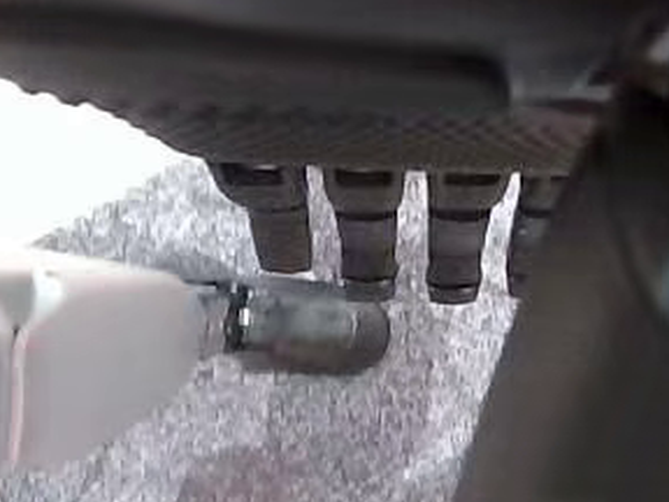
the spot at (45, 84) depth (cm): 7.1
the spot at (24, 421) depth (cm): 19.9
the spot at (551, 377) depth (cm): 6.5
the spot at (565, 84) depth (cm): 6.2
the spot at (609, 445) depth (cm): 5.9
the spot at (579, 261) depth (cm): 6.3
